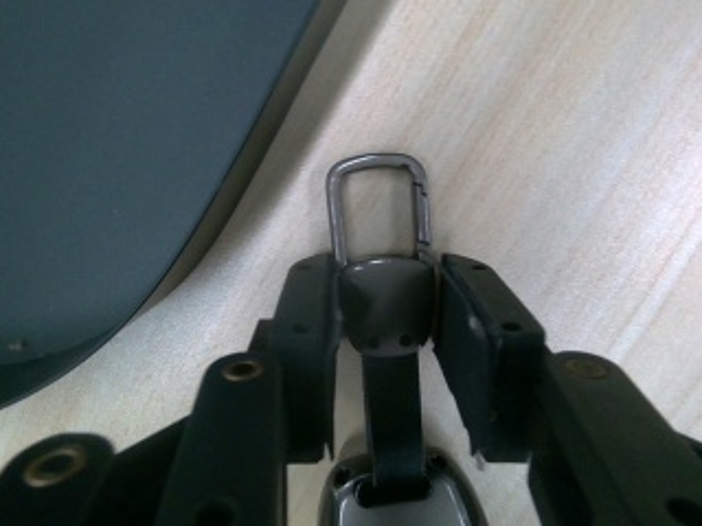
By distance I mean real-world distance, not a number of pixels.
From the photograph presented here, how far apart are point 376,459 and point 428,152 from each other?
0.064 m

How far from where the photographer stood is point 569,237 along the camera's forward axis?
10.9cm

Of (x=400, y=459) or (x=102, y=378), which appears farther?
(x=102, y=378)

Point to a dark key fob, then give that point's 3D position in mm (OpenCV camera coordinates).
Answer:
(382, 314), at (6, 9, 87)

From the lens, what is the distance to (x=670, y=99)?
0.104m

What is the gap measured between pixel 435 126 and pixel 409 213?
0.020 metres

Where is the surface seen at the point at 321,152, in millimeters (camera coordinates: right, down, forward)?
(-6, -24, 103)

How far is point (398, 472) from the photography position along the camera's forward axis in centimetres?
8.8

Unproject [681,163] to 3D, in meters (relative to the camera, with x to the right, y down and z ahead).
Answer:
(0.074, -0.022, 0.107)

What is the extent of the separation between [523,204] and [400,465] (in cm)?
6.2

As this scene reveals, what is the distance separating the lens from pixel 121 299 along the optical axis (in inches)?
4.26

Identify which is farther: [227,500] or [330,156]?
[330,156]

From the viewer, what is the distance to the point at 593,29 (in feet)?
0.330

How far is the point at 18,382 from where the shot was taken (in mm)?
101

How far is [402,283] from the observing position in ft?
0.284

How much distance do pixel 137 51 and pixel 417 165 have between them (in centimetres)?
6.3

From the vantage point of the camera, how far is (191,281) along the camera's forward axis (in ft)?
0.353

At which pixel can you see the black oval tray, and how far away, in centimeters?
(42, 165), 10.1 centimeters

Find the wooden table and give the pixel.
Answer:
(621, 165)
